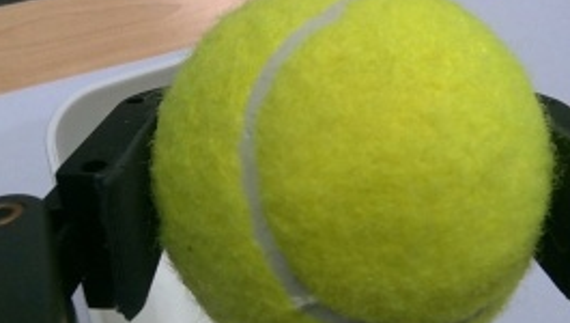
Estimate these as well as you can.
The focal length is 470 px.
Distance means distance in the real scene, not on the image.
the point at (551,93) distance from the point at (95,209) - 30.0 centimeters
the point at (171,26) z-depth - 34.2 centimeters
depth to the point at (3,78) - 31.6 centimeters
